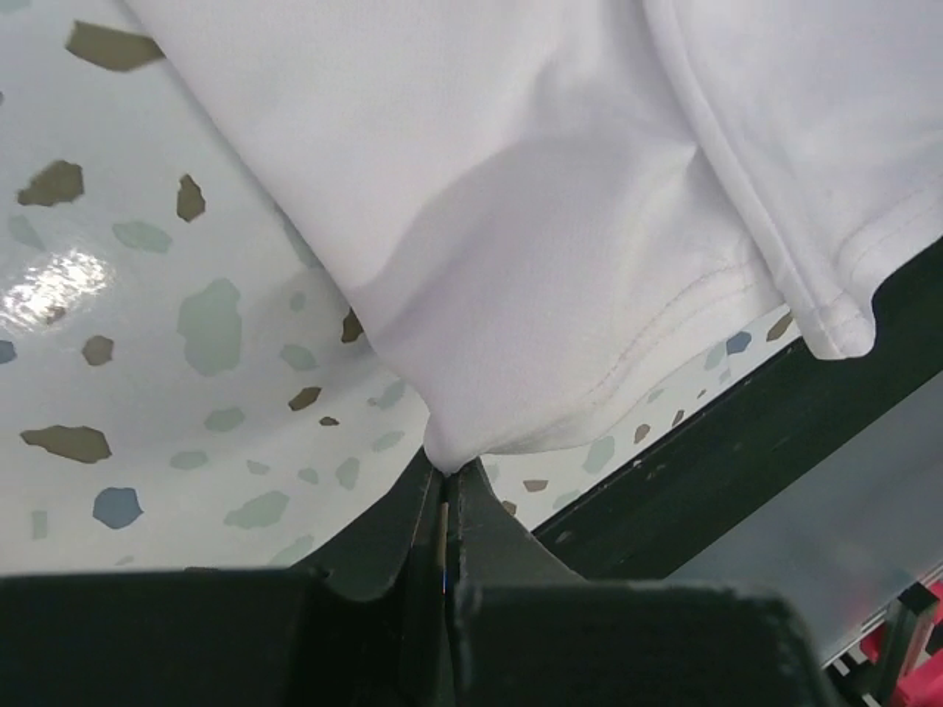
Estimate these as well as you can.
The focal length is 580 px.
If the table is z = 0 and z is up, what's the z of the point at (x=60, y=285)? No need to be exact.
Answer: Approximately 0 centimetres.
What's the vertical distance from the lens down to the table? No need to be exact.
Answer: Approximately 14 centimetres.
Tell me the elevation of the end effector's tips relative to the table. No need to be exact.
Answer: Approximately 4 centimetres.
